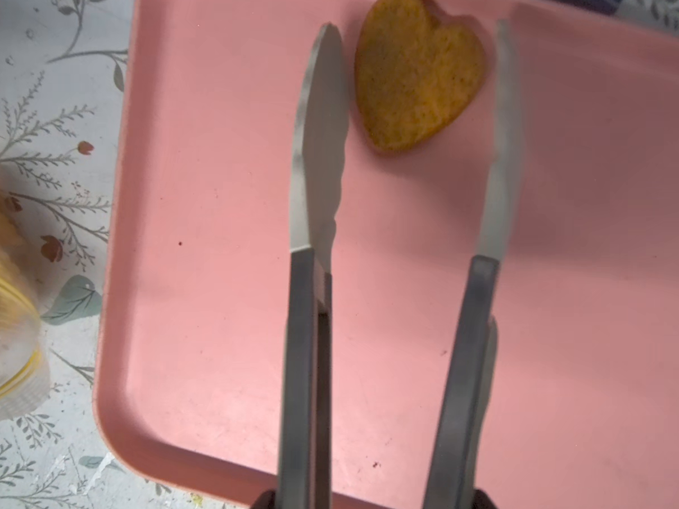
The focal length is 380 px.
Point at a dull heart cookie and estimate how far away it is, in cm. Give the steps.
Position in the image: (421, 65)
Endpoints: (357, 44), (459, 112)
Size in the image = √((459 - 357)² + (112 - 44)²) = 123 px
Actual size ≈ 4.6 cm
Depth = focal length × actual size / size in the image = 380 × 4.6 / 123 = 14.2 cm
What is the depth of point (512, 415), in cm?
17.4
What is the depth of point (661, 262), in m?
0.158
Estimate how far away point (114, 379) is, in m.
0.178
